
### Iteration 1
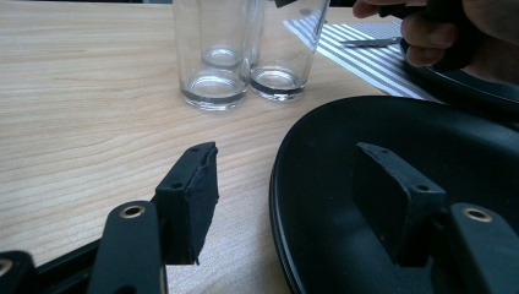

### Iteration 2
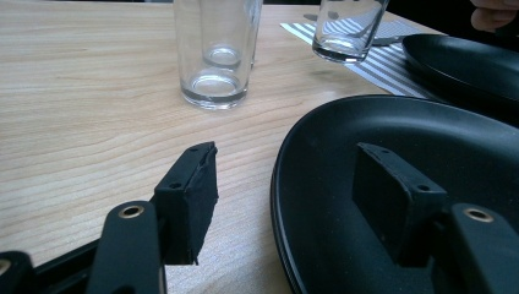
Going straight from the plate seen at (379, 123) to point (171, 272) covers 0.165 m.
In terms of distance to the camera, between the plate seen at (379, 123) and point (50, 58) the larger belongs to point (50, 58).
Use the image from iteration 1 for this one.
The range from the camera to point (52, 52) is 0.257 m.
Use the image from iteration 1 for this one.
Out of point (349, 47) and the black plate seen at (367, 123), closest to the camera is the black plate seen at (367, 123).
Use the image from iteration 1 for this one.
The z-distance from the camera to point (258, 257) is 0.128 m.
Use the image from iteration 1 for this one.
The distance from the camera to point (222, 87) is 0.206 m.
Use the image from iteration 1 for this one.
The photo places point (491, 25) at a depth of 0.165 m.
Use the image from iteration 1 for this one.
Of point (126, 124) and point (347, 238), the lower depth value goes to point (347, 238).
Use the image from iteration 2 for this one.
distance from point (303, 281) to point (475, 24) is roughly 0.256 m
